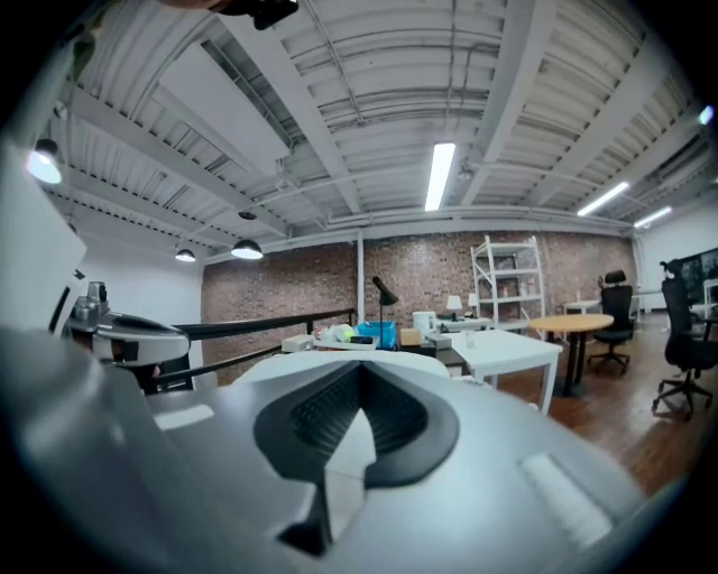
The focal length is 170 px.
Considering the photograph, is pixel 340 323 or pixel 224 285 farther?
pixel 224 285

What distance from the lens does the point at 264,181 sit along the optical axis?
2257 millimetres

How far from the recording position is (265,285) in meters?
3.939

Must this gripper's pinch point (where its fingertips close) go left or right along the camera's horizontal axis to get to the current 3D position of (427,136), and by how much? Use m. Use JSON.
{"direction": "right", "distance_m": 0.817}

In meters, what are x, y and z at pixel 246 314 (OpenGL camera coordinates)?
(-3.067, -0.923, -3.990)

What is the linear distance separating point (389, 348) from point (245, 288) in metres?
4.495

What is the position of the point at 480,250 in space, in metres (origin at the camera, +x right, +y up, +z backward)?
(2.042, 0.504, -2.511)

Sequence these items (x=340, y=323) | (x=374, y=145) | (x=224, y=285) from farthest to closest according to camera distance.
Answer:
(x=224, y=285)
(x=340, y=323)
(x=374, y=145)

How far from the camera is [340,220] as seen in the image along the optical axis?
303.9 cm

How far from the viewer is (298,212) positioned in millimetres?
3352

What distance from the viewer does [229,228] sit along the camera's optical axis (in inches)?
145.40

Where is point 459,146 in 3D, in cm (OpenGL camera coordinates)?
(128.5, 174.7, -167.4)

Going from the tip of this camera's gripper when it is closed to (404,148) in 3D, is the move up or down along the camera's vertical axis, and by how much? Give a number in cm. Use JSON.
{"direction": "up", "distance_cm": 175.0}

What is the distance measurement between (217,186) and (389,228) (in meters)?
3.141

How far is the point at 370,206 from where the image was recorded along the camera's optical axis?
10.569 feet

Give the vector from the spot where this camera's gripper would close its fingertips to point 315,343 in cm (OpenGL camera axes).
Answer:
(-26.9, -33.8, -87.9)

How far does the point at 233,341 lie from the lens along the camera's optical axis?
3975 millimetres

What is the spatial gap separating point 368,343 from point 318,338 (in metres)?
0.322

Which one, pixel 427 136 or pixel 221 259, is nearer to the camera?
pixel 427 136

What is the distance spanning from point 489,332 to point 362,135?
2.473m

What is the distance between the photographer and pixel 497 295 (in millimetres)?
2590

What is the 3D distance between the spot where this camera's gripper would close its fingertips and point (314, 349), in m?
1.164

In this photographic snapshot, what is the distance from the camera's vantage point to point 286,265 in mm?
3852

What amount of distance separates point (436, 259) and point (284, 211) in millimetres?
3253

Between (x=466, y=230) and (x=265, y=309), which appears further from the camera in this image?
(x=265, y=309)

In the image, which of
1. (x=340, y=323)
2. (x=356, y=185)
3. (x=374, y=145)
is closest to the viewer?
(x=374, y=145)

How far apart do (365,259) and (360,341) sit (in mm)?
2522
